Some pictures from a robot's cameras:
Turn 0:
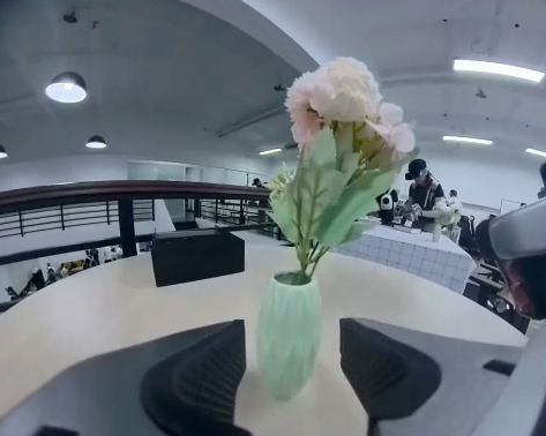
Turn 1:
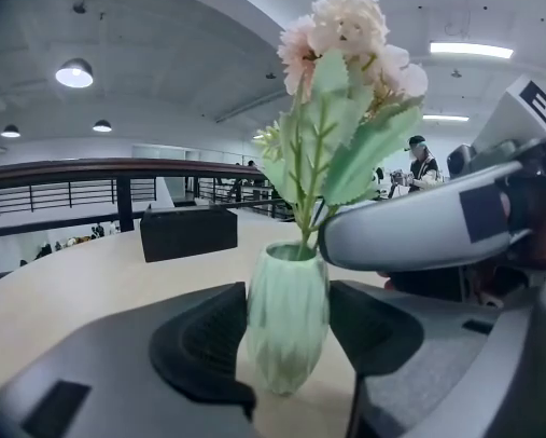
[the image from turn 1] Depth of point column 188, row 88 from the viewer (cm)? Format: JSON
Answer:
{"result_cm": 318.7}
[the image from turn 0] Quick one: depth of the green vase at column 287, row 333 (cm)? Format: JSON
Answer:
{"result_cm": 10.7}
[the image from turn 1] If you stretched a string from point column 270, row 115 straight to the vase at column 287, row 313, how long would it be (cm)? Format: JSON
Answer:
{"result_cm": 589.5}
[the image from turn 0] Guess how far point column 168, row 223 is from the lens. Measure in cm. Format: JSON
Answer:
{"result_cm": 386.6}
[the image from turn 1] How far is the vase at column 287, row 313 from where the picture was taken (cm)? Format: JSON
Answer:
{"result_cm": 7.4}
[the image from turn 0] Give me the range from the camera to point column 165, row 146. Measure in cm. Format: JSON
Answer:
{"result_cm": 463.8}
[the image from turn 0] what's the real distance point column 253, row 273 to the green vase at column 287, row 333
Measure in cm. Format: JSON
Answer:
{"result_cm": 32.0}
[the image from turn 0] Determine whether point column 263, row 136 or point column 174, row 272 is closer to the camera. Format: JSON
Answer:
{"result": "point column 174, row 272"}
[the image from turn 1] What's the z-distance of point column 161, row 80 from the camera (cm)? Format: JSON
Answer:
{"result_cm": 263.0}
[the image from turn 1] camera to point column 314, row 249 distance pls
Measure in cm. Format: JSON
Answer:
{"result_cm": 8.8}
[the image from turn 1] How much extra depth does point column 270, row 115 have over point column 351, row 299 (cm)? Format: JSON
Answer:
{"result_cm": 476.8}
